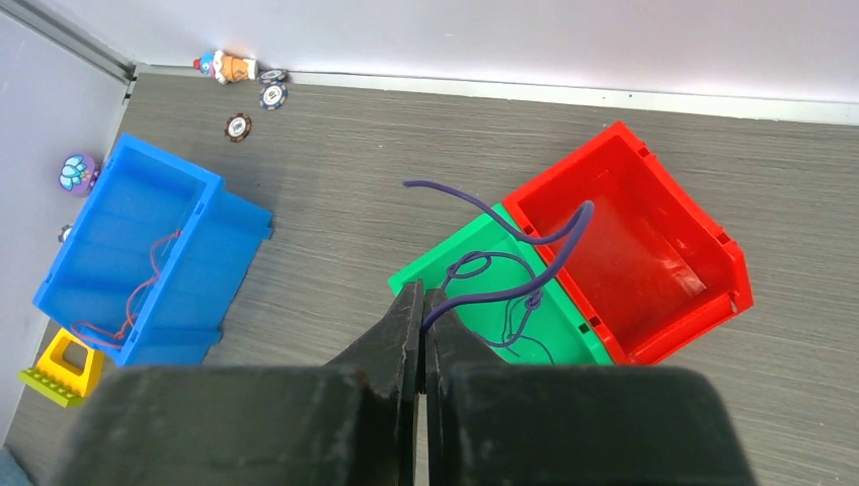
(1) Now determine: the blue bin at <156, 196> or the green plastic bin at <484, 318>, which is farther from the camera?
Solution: the blue bin
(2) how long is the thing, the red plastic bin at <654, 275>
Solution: approximately 18 centimetres
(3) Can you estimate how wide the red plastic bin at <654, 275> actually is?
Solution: approximately 12 centimetres
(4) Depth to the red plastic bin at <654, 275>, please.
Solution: approximately 40 centimetres
